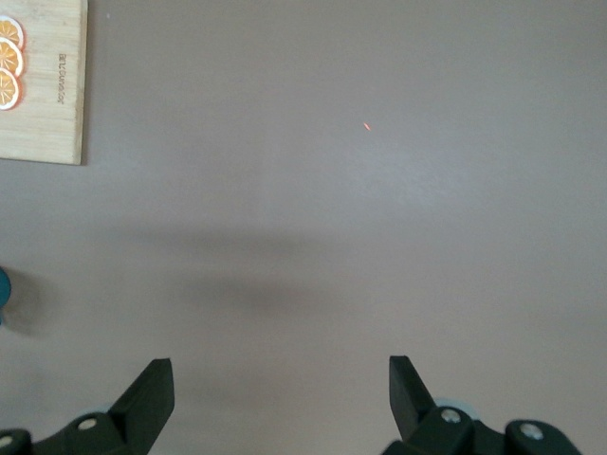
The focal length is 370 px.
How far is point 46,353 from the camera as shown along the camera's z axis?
1.866 feet

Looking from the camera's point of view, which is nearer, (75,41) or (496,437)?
(496,437)

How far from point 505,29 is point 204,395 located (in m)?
0.670

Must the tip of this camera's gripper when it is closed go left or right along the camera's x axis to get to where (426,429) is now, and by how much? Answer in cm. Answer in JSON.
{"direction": "right", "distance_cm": 4.3}

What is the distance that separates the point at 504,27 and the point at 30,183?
0.710 metres

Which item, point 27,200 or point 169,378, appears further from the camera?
point 27,200

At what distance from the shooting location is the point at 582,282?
1.637 ft

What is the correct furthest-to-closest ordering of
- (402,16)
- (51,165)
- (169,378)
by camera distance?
(51,165)
(402,16)
(169,378)

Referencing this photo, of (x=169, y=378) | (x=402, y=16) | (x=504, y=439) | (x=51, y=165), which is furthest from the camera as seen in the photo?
(x=51, y=165)

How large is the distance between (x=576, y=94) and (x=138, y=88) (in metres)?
0.601

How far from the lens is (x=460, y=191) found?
50.2cm

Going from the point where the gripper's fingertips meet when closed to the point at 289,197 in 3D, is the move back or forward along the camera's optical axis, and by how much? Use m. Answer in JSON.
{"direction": "forward", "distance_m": 0.357}

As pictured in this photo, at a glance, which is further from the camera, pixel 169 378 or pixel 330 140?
pixel 330 140

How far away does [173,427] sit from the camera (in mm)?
562

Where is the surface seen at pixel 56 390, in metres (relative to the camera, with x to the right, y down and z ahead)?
(-0.393, 0.254, 0.573)

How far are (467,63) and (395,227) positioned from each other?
238 millimetres

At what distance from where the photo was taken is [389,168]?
507 mm

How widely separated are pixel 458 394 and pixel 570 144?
0.379 metres

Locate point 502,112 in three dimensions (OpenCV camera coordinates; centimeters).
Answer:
(26.4, -15.7, 49.0)

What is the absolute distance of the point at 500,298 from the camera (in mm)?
510

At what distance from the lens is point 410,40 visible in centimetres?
49.2

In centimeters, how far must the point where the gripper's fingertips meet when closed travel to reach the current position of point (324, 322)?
37.7

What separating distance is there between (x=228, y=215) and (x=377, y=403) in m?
0.351

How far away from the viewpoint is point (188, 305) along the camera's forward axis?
1.788 ft

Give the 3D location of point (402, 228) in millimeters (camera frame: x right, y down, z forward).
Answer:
(135, 0, 512)

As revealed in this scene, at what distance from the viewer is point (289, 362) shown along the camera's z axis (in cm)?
54.0

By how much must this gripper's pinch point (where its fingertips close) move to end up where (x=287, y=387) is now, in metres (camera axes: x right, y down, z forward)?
(-0.016, 0.175, 0.379)
